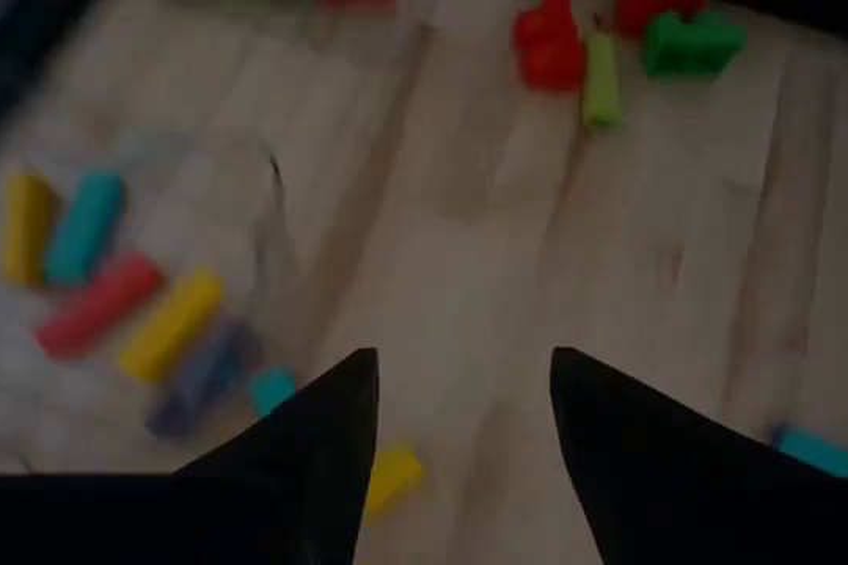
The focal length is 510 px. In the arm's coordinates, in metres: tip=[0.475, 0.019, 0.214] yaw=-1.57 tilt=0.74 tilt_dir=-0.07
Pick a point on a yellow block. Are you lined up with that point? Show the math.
Yellow block: at (186, 311)
Spot straight below the gripper: (423, 451)
Gap right in the image ≈ -0.144 m
Gap up in the image ≈ 0.079 m
Image right, in the arm's axes = (cos(yaw), sin(yaw)) = (cos(-1.57), sin(-1.57)) = (0.001, -1.000)
Image up, in the arm's axes = (-sin(yaw), cos(yaw)) = (1.000, 0.001)
Move = gap right × image right + gap up × image up = -0.144 × (0.001, -1.000) + 0.079 × (1.000, 0.001) = (0.079, 0.144) m
Target = tip + move = (0.475, 0.019) + (0.079, 0.144) = (0.554, 0.163) m
Length of the move = √(0.079² + 0.144²) = 0.164 m
Lined up (within 0.02 m)? 0.164 ≥ 0.02, so no
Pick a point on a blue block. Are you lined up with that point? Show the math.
Blue block: at (87, 225)
Spot straight below the gripper: (423, 451)
Gap right in the image ≈ -0.213 m
Gap up in the image ≈ 0.133 m
Image right, in the arm's axes = (cos(yaw), sin(yaw)) = (cos(-1.57), sin(-1.57)) = (0.001, -1.000)
Image up, in the arm's axes = (-sin(yaw), cos(yaw)) = (1.000, 0.001)
Move = gap right × image right + gap up × image up = -0.213 × (0.001, -1.000) + 0.133 × (1.000, 0.001) = (0.133, 0.213) m
Target = tip + move = (0.475, 0.019) + (0.133, 0.213) = (0.608, 0.232) m
Length of the move = √(0.133² + 0.213²) = 0.251 m
Lined up (within 0.02 m)? 0.251 ≥ 0.02, so no
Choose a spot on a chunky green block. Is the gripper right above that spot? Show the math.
Chunky green block: at (691, 47)
Spot straight below the gripper: (423, 451)
Gap right in the image ≈ 0.196 m
Gap up in the image ≈ 0.279 m
Image right, in the arm's axes = (cos(yaw), sin(yaw)) = (cos(-1.57), sin(-1.57)) = (0.001, -1.000)
Image up, in the arm's axes = (-sin(yaw), cos(yaw)) = (1.000, 0.001)
Move = gap right × image right + gap up × image up = 0.196 × (0.001, -1.000) + 0.279 × (1.000, 0.001) = (0.279, -0.196) m
Target = tip + move = (0.475, 0.019) + (0.279, -0.196) = (0.754, -0.177) m
Length of the move = √(0.279² + (-0.196)²) = 0.341 m
Lined up (within 0.02 m)? 0.341 ≥ 0.02, so no
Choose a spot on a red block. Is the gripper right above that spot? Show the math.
Red block: at (126, 283)
Spot straight below the gripper: (423, 451)
Gap right in the image ≈ -0.183 m
Gap up in the image ≈ 0.096 m
Image right, in the arm's axes = (cos(yaw), sin(yaw)) = (cos(-1.57), sin(-1.57)) = (0.001, -1.000)
Image up, in the arm's axes = (-sin(yaw), cos(yaw)) = (1.000, 0.001)
Move = gap right × image right + gap up × image up = -0.183 × (0.001, -1.000) + 0.096 × (1.000, 0.001) = (0.096, 0.183) m
Target = tip + move = (0.475, 0.019) + (0.096, 0.183) = (0.571, 0.202) m
Length of the move = √(0.096² + 0.183²) = 0.207 m
Lined up (within 0.02 m)? 0.207 ≥ 0.02, so no
